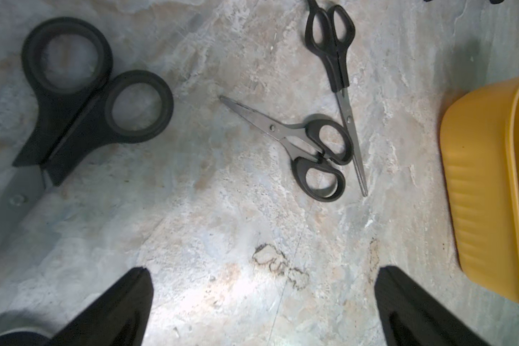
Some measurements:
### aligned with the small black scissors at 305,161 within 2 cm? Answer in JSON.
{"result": false}

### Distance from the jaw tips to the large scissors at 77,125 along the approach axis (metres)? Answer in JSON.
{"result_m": 0.039}

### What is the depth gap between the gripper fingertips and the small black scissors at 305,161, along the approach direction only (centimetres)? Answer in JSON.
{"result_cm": 8.9}

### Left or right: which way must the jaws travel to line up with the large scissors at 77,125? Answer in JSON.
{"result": "left"}

